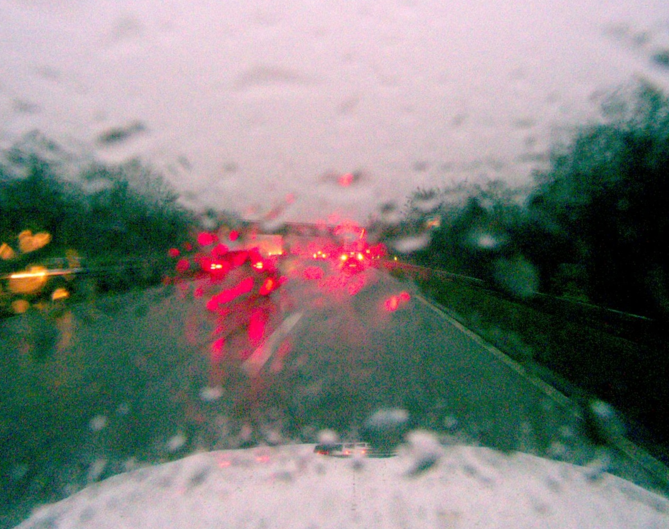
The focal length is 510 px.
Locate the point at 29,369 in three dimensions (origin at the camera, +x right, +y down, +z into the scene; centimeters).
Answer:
(-396, 134, 686)

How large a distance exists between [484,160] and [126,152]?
15.3 metres

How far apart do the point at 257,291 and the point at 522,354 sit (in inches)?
374

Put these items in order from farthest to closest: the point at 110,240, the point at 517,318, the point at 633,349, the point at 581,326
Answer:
the point at 110,240
the point at 517,318
the point at 581,326
the point at 633,349

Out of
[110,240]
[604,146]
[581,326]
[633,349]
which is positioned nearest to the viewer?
[633,349]

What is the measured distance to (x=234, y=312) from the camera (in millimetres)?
15136

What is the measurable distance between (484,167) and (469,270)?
4285 mm

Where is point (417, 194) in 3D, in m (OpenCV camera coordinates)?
(3.58, -2.96, 21.86)

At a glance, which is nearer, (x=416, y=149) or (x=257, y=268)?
(x=257, y=268)

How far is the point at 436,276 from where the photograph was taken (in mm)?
21757

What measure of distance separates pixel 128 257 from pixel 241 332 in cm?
1020

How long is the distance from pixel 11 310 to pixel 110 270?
8.78m

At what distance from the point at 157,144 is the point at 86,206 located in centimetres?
394

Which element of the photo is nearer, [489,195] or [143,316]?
[489,195]

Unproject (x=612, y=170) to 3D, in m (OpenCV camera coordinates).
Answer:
(11.21, -3.73, 20.26)

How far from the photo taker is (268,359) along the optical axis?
7350mm

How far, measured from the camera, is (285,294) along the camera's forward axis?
1538 centimetres

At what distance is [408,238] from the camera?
21.9 m

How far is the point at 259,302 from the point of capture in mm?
15250

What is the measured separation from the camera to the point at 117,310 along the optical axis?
22648 millimetres

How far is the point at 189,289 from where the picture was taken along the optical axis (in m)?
15.2

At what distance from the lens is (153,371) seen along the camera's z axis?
22.2ft

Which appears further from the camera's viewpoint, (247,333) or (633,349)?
(247,333)
